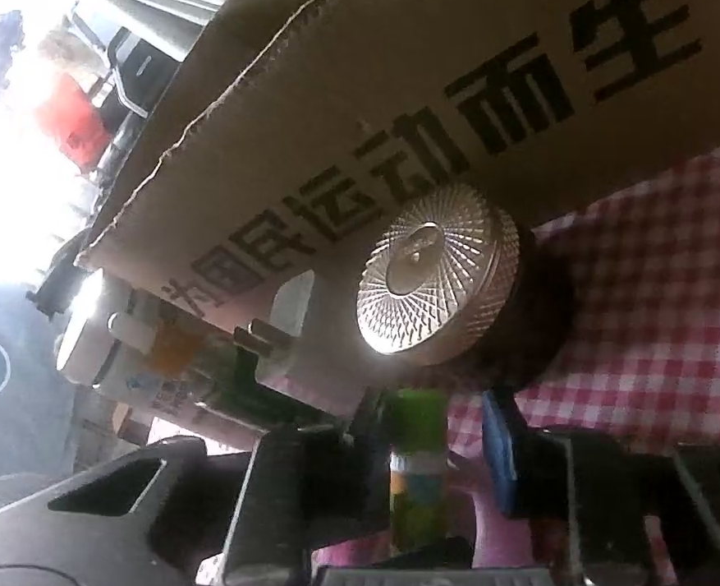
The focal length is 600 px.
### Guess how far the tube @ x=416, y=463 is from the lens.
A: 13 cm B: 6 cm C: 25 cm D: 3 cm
A

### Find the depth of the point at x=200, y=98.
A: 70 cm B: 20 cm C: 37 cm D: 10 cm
C

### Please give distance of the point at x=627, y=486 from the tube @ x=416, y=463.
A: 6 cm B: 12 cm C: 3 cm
A

